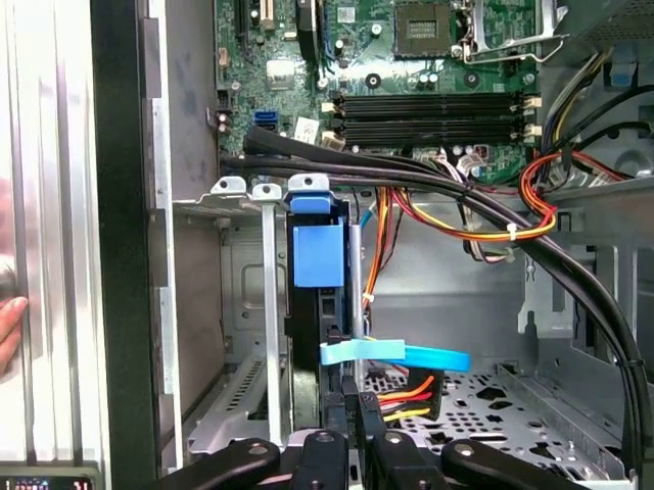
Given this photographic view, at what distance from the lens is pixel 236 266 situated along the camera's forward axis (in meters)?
0.328

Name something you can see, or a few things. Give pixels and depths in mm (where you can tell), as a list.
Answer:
- light blue data cable [400,356]
- disk [314,261]: 171 mm

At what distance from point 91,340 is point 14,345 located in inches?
2.18

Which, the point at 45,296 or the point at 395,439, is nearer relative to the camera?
the point at 395,439

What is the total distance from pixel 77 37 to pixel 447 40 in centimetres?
29.6

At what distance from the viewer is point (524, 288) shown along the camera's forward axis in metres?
0.267

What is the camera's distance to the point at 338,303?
177 mm

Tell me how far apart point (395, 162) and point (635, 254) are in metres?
0.138

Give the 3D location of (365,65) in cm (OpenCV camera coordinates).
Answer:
(2.9, -14.0, 30.6)

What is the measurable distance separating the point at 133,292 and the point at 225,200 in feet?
0.194

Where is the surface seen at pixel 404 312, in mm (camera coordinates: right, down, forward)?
(63, 52, 330)

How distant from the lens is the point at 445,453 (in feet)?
0.353

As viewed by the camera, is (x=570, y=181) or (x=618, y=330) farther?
(x=570, y=181)

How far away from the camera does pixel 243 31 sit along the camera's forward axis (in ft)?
0.983

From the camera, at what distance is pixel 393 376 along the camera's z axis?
0.315m

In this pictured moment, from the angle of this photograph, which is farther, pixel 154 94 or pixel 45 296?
pixel 45 296

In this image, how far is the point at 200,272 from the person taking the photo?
0.273m

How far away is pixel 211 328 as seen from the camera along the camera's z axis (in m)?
0.286
